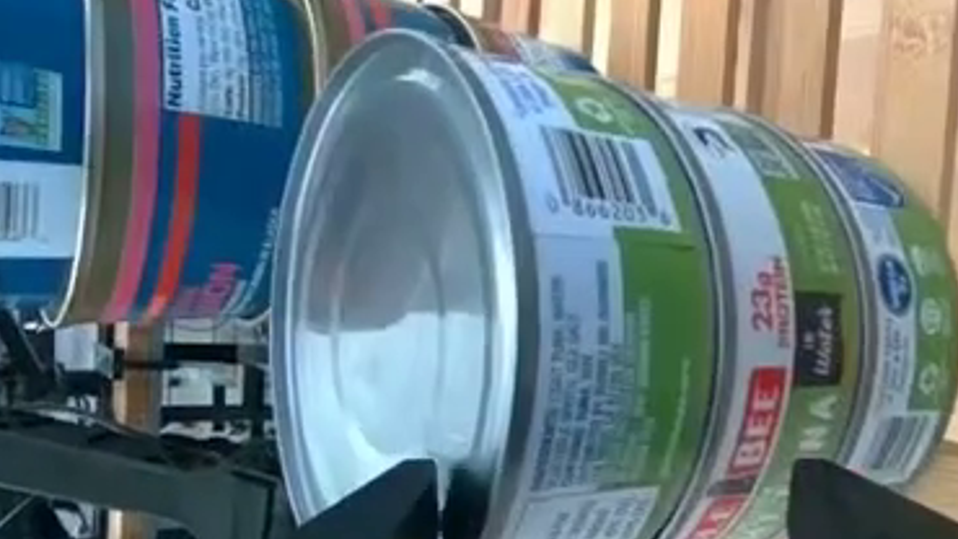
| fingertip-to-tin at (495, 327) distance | 1.1 inches |
